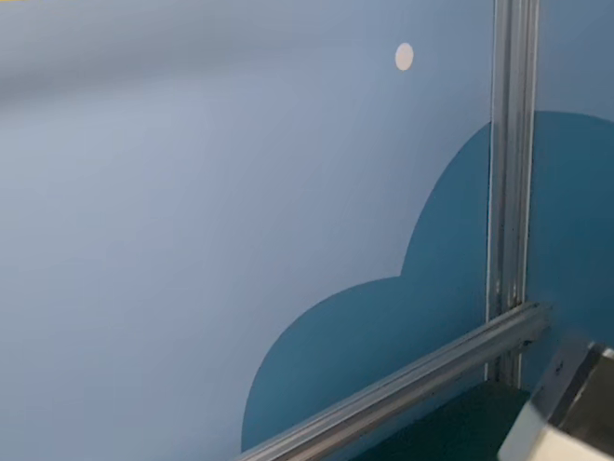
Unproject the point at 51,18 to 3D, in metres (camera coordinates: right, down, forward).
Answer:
(-0.183, -0.138, 0.441)

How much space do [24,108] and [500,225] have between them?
58.6 centimetres

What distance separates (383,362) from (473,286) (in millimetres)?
167

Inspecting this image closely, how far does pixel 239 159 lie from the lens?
56.5 cm

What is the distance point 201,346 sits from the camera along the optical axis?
22.26 inches

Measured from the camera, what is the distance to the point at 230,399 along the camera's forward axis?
596mm

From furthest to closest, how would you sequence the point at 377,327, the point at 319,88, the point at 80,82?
1. the point at 377,327
2. the point at 319,88
3. the point at 80,82

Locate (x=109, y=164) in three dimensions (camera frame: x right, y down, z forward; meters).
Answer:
(-0.158, -0.046, 0.483)

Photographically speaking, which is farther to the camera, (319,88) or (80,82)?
(319,88)

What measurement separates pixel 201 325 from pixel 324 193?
177 mm

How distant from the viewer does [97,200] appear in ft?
1.577

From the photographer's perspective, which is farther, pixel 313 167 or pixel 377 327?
pixel 377 327

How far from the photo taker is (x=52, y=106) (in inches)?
17.64

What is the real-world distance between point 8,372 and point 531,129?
63.2 cm

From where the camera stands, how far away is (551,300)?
816mm

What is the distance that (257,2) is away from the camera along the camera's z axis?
55.7 centimetres

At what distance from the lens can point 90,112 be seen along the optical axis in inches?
18.42

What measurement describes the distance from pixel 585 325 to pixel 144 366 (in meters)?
0.537

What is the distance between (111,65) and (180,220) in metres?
0.129

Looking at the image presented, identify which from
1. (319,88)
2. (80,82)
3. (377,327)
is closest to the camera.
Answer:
(80,82)

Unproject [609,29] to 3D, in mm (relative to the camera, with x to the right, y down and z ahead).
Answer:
(300, -184, 717)

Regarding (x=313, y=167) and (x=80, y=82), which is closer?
(x=80, y=82)

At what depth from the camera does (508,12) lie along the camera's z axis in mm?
763
